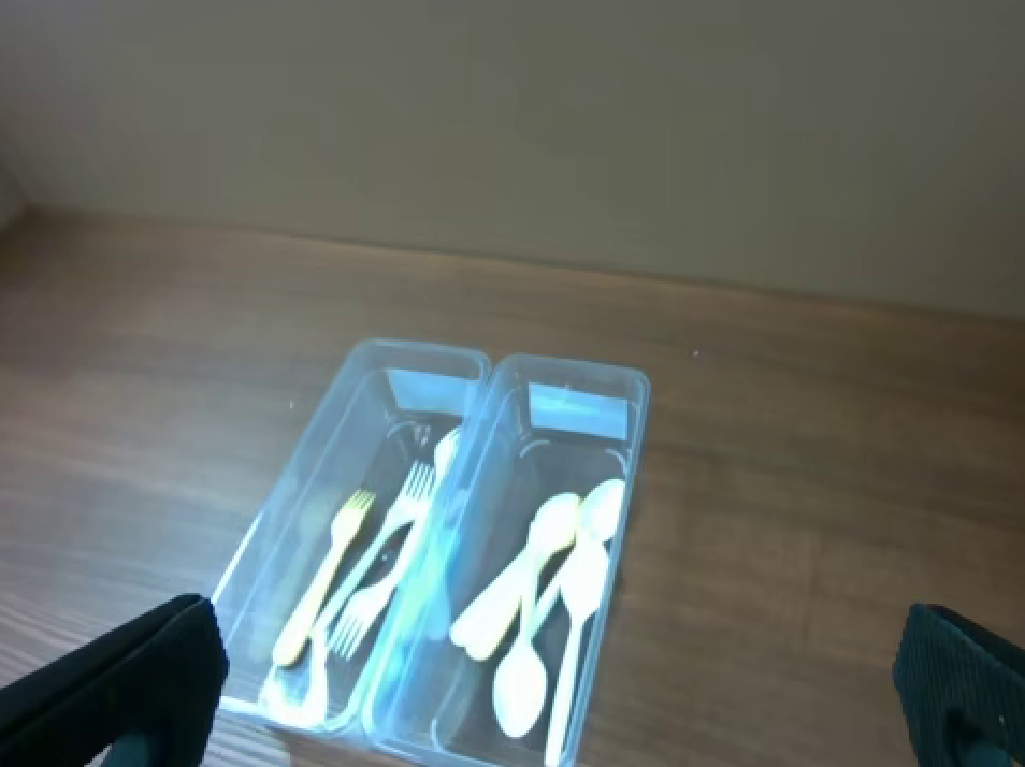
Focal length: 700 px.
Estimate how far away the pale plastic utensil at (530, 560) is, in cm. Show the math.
Real size ≈ 15.3 cm
Edges: (466, 647), (578, 497)
Size in pixels = √((578 - 466)² + (647 - 497)²) = 187 px
Depth = focal length · real size / size in pixels = 700 · 15.3 / 187 = 57.3 cm
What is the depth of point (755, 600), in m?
0.54
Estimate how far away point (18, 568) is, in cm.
60.9
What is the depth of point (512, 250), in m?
0.83
